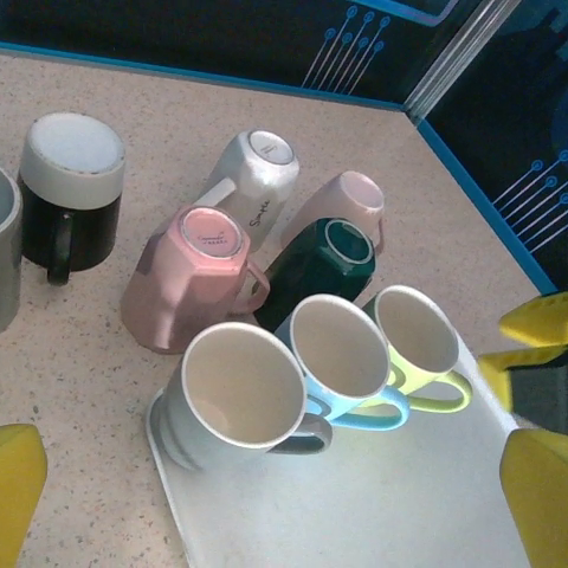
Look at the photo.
1. With y pointing up, when moving the mouse from the dark mug located at column 73, row 154 to the pink ceramic mug located at column 187, row 281, is the vertical offset positive or negative?
negative
2. Scanning the photo from the right edge inward, does the pink ceramic mug located at column 187, row 281 show up earlier than the light green ceramic mug located at column 421, row 337?
no
3. Where would the pink ceramic mug located at column 187, row 281 land, bottom or top, once the image is given a quarter-turn clockwise?
top
4. Suppose the dark mug located at column 73, row 154 and the light green ceramic mug located at column 421, row 337 swapped positions. From the camera's view, which side of the light green ceramic mug located at column 421, row 337 would the dark mug located at column 73, row 154 sit on, left or right?
right
5. Which vertical rule-of-thirds line is the dark mug located at column 73, row 154 farther from: right or left?
right
